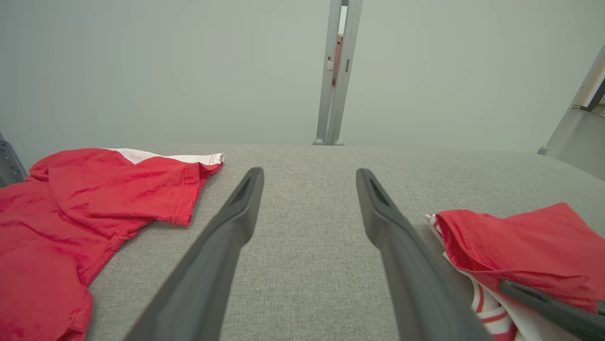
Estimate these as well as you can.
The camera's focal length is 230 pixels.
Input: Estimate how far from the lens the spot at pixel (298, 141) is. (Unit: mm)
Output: 799 mm
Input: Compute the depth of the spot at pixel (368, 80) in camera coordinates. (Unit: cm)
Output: 70.9 cm
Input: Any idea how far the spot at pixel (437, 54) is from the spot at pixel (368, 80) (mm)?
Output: 222 mm
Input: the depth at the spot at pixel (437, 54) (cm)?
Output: 69.3 cm
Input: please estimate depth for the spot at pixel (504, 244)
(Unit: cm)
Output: 19.5 cm
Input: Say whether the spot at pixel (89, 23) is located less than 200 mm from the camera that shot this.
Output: nope
